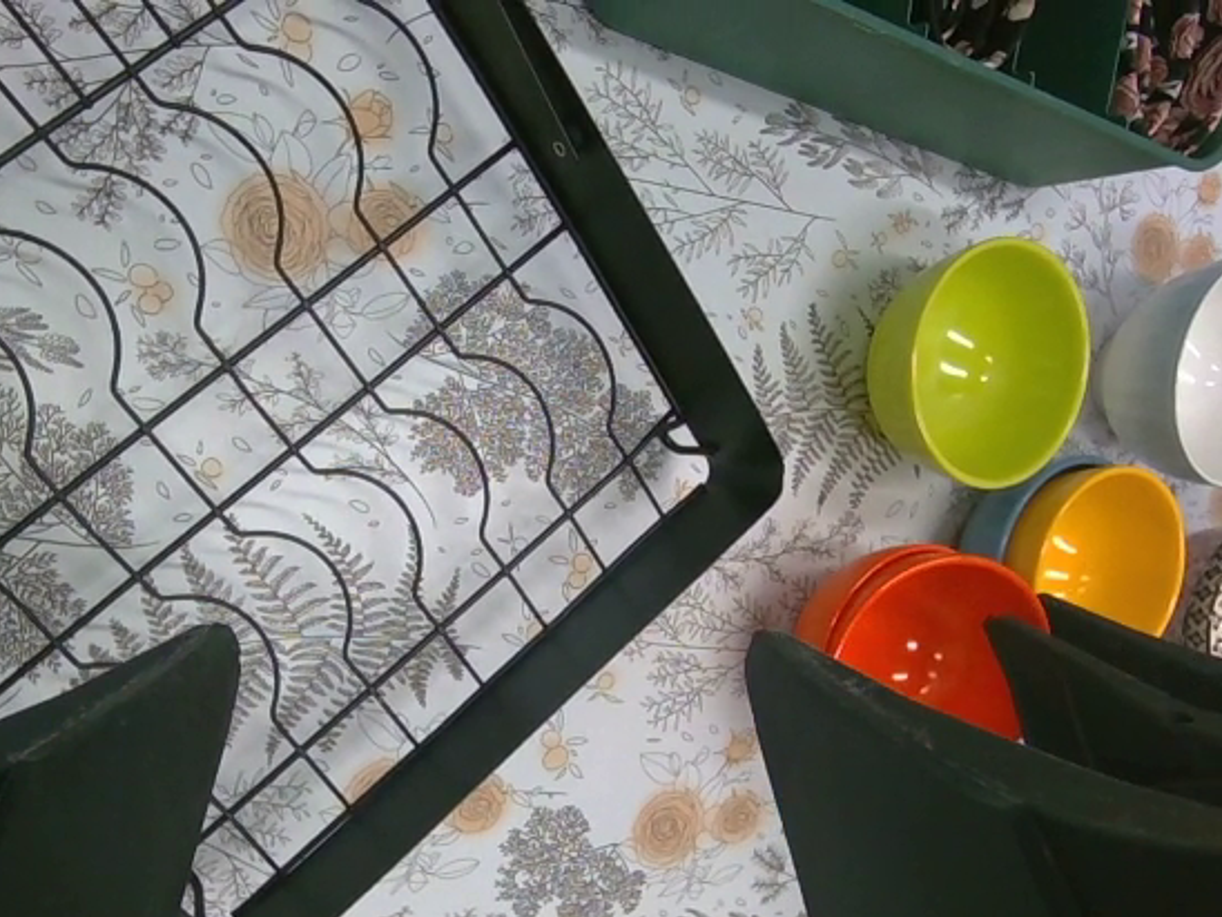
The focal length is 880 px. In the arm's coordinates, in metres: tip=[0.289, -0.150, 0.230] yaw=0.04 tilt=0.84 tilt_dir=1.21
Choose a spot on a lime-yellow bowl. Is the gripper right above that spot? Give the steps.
Lime-yellow bowl: at (977, 358)
Going straight down, the gripper lands at: (275, 529)
Gap right in the picture: about 0.334 m
Gap up in the picture: about 0.078 m
Picture right, in the arm's axes = (cos(yaw), sin(yaw)) = (cos(0.04), sin(0.04)) = (0.999, 0.040)
Picture up, in the arm's axes = (-sin(yaw), cos(yaw)) = (-0.040, 0.999)
Move = gap right * picture right + gap up * picture up = 0.334 * (0.999, 0.040) + 0.078 * (-0.040, 0.999) = (0.331, 0.091) m
New position = tip + move = (0.289, -0.150) + (0.331, 0.091) = (0.620, -0.059) m
Length of the move = sqrt(0.331^2 + 0.091^2) = 0.343 m
Lined up (within 0.02 m)? 0.343 >= 0.02, so no
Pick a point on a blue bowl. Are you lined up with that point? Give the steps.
Blue bowl: at (993, 518)
Going straight down, the gripper lands at: (275, 529)
Gap right in the picture: about 0.350 m
Gap up in the picture: about -0.002 m
Picture right, in the arm's axes = (cos(yaw), sin(yaw)) = (cos(0.04), sin(0.04)) = (0.999, 0.040)
Picture up, in the arm's axes = (-sin(yaw), cos(yaw)) = (-0.040, 0.999)
Move = gap right * picture right + gap up * picture up = 0.350 * (0.999, 0.040) + (-0.002) * (-0.040, 0.999) = (0.350, 0.012) m
New position = tip + move = (0.289, -0.150) + (0.350, 0.012) = (0.639, -0.138) m
Length of the move = sqrt(0.350^2 + 0.012^2) = 0.350 m
Lined up (within 0.02 m)? 0.350 >= 0.02, so no
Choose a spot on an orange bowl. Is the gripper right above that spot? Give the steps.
Orange bowl: at (913, 634)
Going straight down, the gripper lands at: (275, 529)
Gap right in the picture: about 0.300 m
Gap up in the picture: about -0.058 m
Picture right, in the arm's axes = (cos(yaw), sin(yaw)) = (cos(0.04), sin(0.04)) = (0.999, 0.040)
Picture up, in the arm's axes = (-sin(yaw), cos(yaw)) = (-0.040, 0.999)
Move = gap right * picture right + gap up * picture up = 0.300 * (0.999, 0.040) + (-0.058) * (-0.040, 0.999) = (0.302, -0.046) m
New position = tip + move = (0.289, -0.150) + (0.302, -0.046) = (0.591, -0.196) m
Length of the move = sqrt(0.302^2 + (-0.046)^2) = 0.305 m
Lined up (within 0.02 m)? 0.305 >= 0.02, so no
